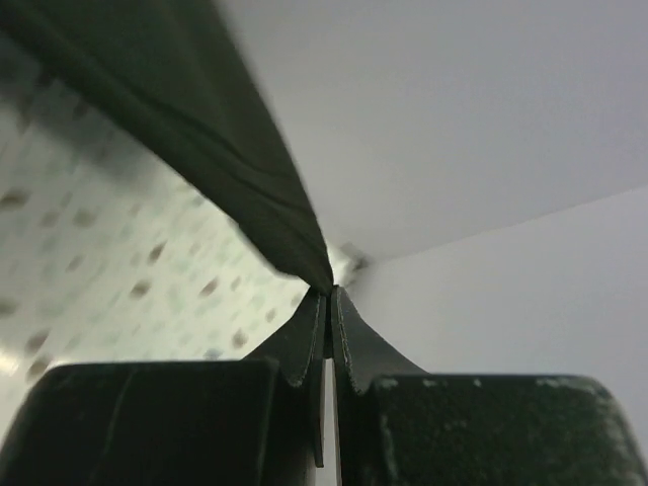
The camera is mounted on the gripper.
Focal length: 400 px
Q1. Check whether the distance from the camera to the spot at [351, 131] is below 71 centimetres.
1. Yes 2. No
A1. 1.

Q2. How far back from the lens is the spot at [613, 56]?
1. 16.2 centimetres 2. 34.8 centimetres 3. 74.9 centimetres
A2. 2.

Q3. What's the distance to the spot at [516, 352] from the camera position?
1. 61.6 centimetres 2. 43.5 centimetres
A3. 2.

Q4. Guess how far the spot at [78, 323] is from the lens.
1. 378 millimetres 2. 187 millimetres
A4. 1.

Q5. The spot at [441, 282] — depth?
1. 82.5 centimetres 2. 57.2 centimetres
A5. 2.

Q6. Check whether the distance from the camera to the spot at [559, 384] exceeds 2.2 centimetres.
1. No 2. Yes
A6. 2.

